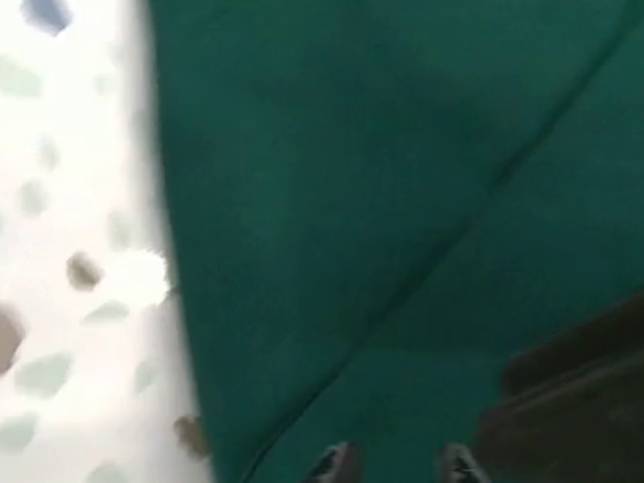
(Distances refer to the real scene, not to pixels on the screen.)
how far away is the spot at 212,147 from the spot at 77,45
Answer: 54 millimetres
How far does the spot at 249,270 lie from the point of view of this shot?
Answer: 288 millimetres
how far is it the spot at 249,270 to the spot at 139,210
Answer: 43 millimetres
